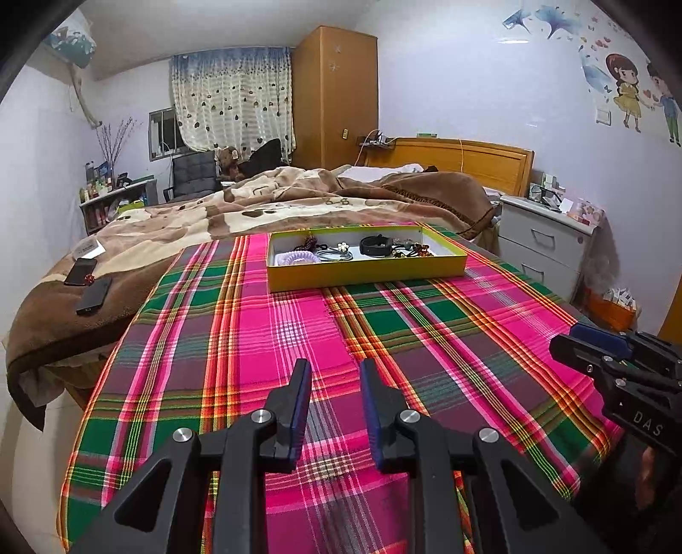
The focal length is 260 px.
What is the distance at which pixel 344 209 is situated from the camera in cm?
96.0

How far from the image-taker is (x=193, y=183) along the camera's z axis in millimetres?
2072

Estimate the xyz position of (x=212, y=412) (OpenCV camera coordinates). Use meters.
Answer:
(-0.092, 0.084, 0.162)

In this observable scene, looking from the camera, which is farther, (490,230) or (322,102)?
(322,102)

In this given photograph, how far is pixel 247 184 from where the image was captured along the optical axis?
139.1cm

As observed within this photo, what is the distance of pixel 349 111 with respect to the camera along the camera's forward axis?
71.58 inches

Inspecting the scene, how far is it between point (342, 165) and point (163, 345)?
2177 mm

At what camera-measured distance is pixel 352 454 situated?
14.2 cm

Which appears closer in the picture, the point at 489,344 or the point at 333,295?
the point at 489,344

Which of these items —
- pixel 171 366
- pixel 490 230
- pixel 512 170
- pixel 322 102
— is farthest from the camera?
pixel 322 102

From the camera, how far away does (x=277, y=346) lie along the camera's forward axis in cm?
23.2

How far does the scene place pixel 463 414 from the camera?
0.530ft

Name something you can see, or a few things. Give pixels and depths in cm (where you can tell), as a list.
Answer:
- shallow yellow tray (367, 271): 32.6 cm
- brown blanket (256, 213): 87.8 cm
- black band (375, 245)
- lilac coil bracelet (297, 257)

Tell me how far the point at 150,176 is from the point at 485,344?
2.896 m

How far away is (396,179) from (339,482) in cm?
130.8

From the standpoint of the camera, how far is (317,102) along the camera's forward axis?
69.06 inches

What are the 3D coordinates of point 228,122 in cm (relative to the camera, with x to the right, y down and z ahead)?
(-111.3, -178.1, 204.1)

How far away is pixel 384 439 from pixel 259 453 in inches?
1.43
